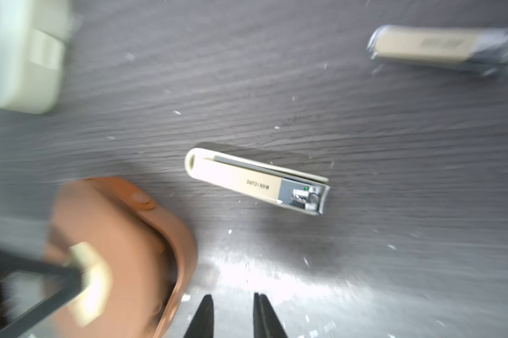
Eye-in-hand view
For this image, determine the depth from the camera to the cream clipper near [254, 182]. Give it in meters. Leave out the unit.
0.119
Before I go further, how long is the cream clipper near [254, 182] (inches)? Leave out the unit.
3.6
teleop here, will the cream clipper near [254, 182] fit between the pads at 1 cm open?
No.
